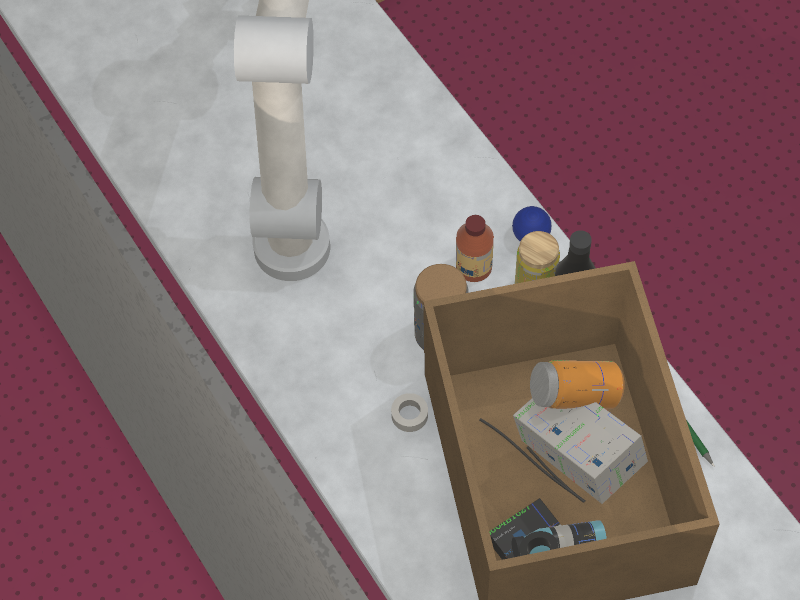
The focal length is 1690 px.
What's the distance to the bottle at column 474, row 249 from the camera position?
2.52 meters
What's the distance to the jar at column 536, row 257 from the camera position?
2.47 meters
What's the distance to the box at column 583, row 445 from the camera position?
2.28 meters
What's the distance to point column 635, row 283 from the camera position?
2.33 meters
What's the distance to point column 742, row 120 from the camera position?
3.59 meters
